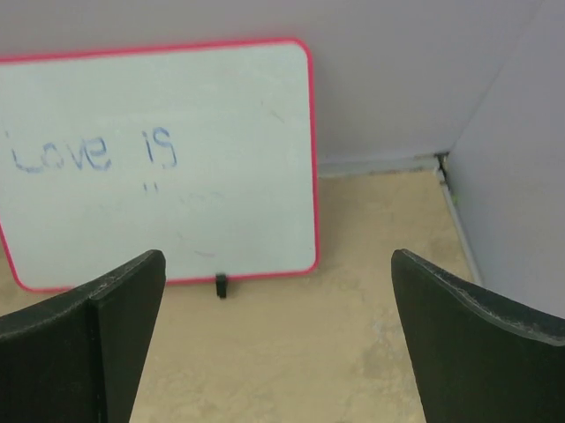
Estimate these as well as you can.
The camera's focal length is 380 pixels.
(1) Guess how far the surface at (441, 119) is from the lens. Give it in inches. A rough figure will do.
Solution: 23 in
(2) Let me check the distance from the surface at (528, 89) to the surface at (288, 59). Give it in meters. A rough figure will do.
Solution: 0.29 m
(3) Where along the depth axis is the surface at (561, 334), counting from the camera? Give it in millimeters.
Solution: 68 mm
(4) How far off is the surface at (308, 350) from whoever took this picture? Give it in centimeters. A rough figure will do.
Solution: 50 cm
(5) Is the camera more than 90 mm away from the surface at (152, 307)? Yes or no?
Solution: yes
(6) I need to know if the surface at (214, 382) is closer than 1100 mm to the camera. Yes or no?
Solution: yes
